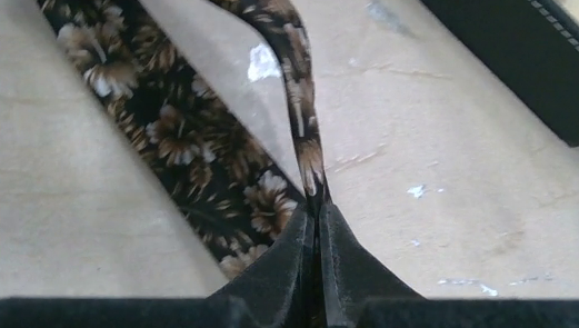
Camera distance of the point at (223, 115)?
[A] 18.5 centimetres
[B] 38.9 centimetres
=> A
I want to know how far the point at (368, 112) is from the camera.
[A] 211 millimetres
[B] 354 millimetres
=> A
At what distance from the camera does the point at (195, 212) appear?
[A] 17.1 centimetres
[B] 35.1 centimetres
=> A
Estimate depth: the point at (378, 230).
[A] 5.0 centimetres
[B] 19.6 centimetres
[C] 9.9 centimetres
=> B
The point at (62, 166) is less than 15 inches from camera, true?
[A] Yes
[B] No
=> A
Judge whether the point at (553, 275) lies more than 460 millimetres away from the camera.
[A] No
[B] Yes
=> A
